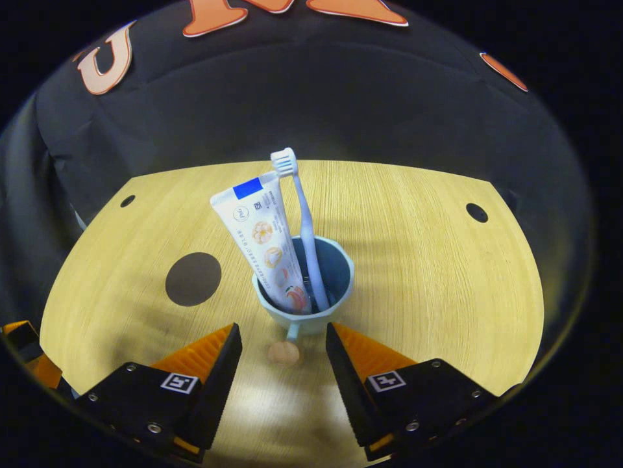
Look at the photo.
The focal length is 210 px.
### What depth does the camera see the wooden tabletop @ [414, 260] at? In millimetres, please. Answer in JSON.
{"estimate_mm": 260}

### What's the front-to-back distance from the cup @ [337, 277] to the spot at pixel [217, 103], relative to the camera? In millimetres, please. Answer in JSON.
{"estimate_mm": 96}

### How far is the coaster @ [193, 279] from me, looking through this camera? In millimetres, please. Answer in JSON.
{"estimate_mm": 251}

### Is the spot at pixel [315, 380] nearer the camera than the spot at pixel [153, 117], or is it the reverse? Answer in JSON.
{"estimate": "spot at pixel [315, 380]"}

